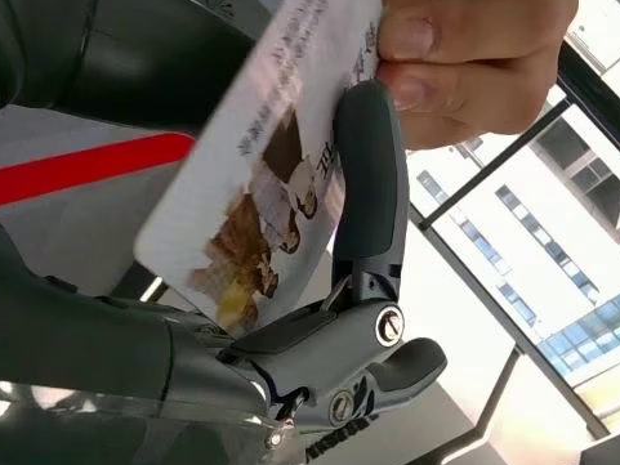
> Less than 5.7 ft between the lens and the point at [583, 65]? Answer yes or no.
No
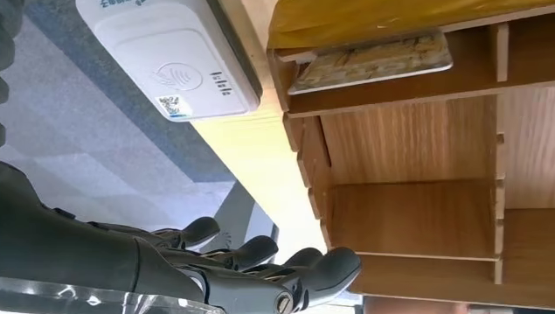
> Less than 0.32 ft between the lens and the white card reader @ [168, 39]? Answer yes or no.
No
